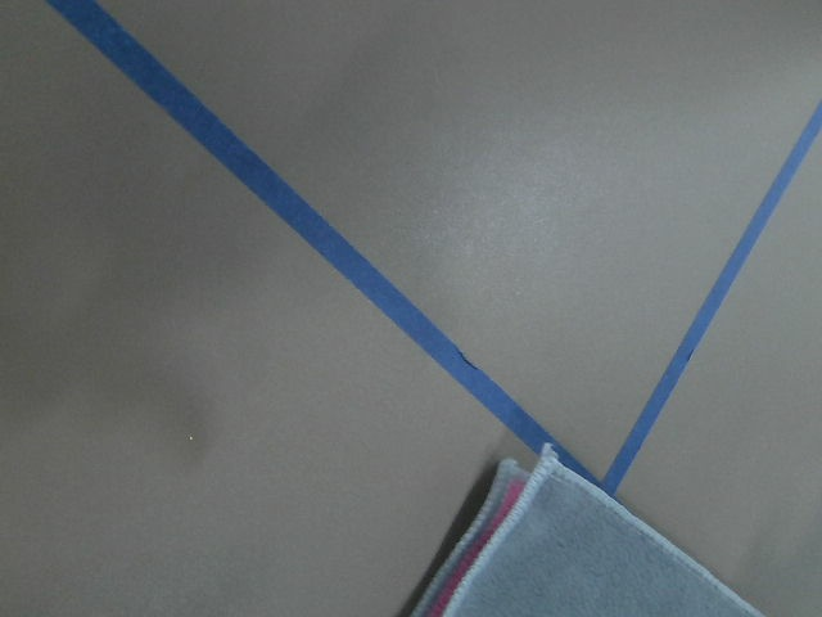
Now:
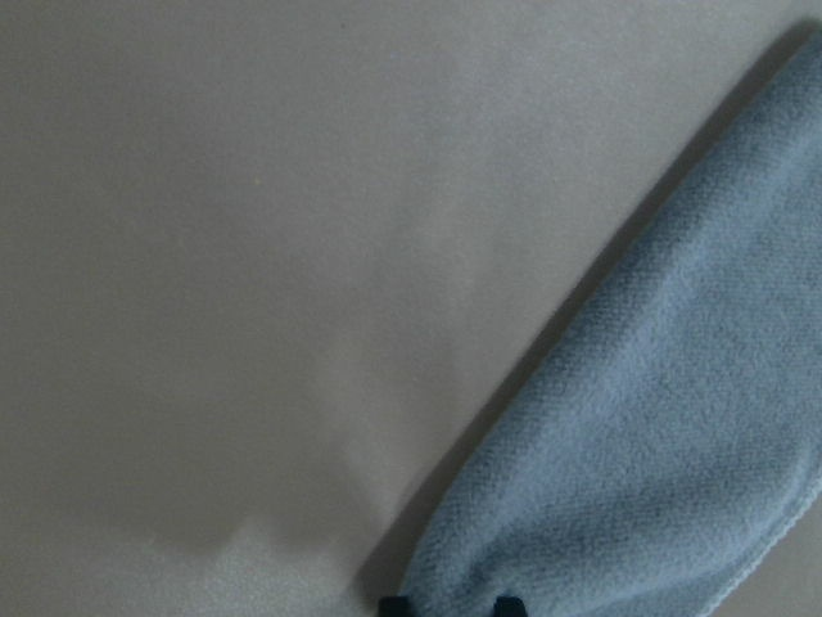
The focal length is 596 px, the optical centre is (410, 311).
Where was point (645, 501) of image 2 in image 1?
out of view
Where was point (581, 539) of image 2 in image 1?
out of view
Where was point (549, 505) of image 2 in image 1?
out of view
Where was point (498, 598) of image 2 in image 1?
out of view
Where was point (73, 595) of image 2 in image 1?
out of view
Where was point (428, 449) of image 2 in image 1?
out of view
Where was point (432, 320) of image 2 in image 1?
out of view
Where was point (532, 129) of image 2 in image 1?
out of view
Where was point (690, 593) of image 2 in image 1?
out of view
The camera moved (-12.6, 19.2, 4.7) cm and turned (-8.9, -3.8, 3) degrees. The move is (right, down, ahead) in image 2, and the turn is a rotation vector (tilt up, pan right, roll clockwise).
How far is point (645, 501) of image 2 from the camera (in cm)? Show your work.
Match in image 1: out of view, so can't triangulate
Depth by eye: about 18.4 cm
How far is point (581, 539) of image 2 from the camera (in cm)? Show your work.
Match in image 1: out of view, so can't triangulate
Depth by eye: about 17.5 cm
